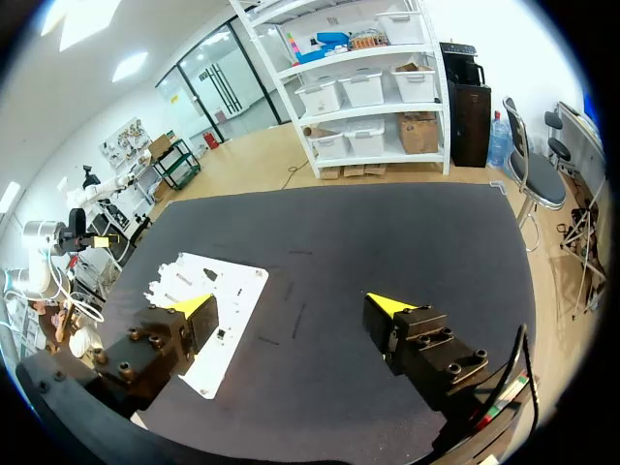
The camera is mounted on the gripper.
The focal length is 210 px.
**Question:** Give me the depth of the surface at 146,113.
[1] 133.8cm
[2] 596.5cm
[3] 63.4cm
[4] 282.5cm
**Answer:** [4] 282.5cm

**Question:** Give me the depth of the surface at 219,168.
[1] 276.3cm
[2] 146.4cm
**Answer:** [1] 276.3cm

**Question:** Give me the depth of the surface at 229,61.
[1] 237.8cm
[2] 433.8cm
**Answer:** [1] 237.8cm

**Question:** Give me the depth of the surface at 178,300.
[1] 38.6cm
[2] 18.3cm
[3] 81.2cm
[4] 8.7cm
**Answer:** [1] 38.6cm

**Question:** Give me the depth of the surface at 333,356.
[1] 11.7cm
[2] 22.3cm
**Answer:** [2] 22.3cm

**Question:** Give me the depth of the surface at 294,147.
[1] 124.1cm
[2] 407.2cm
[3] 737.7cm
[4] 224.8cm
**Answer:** [4] 224.8cm

